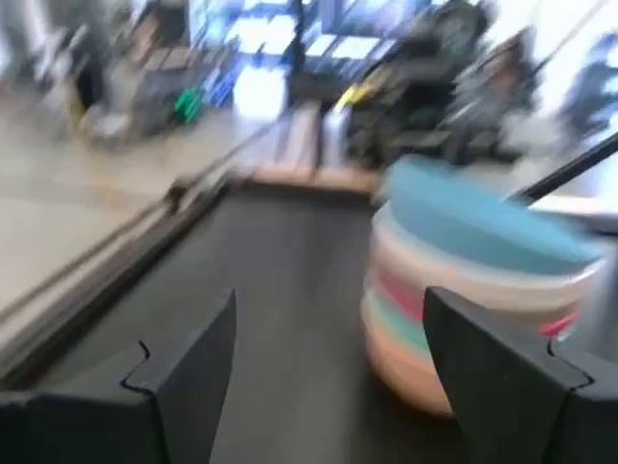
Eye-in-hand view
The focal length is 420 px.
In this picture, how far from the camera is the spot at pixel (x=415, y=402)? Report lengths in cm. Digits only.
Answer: 34
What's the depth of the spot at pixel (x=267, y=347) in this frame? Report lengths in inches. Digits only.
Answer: 16
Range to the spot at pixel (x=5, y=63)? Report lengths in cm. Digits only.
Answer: 427
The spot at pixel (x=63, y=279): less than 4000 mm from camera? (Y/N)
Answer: Y
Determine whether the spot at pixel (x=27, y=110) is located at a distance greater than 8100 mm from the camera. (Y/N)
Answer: N
